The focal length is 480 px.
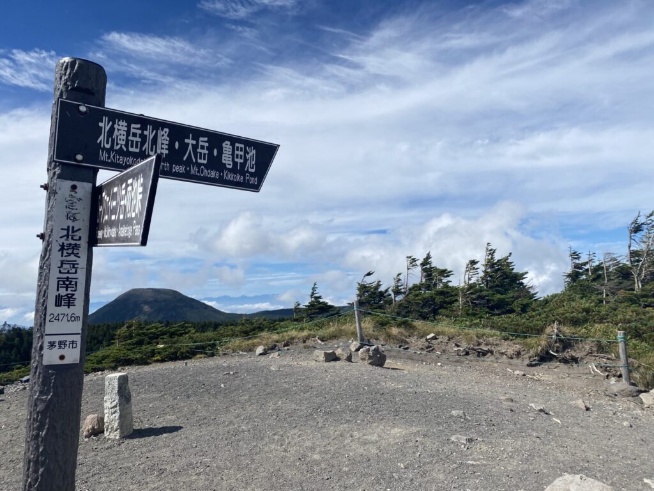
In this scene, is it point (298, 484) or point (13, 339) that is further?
point (13, 339)

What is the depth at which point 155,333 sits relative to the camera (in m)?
14.9

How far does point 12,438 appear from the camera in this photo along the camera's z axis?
20.9ft

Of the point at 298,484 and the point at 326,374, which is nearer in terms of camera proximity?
the point at 298,484

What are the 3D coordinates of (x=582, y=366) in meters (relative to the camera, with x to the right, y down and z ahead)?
(5.87, 2.77, 11.09)

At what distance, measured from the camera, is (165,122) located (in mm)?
3373

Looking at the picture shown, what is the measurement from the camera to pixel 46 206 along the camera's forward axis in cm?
305

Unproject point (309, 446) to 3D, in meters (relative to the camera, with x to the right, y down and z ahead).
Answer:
(-0.19, 2.21, 5.30)

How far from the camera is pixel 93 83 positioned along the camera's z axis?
3174 millimetres

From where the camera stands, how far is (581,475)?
398cm

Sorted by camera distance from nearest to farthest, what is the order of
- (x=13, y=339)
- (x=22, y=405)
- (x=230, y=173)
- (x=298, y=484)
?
1. (x=230, y=173)
2. (x=298, y=484)
3. (x=22, y=405)
4. (x=13, y=339)

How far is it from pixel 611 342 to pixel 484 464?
843 centimetres

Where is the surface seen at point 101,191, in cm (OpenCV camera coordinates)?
(-142, -34, 303)

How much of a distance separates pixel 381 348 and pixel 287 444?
694 centimetres

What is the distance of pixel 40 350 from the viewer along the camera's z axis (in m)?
2.90

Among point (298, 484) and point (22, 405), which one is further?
point (22, 405)

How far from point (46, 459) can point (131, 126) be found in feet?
7.04

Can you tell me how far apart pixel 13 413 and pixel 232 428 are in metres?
4.35

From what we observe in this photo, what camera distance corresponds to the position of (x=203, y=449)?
17.4 feet

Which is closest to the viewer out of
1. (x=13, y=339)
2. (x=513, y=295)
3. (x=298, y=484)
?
(x=298, y=484)

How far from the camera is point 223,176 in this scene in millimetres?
3553

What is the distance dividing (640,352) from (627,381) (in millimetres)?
2029

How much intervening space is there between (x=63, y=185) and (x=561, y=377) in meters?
10.6
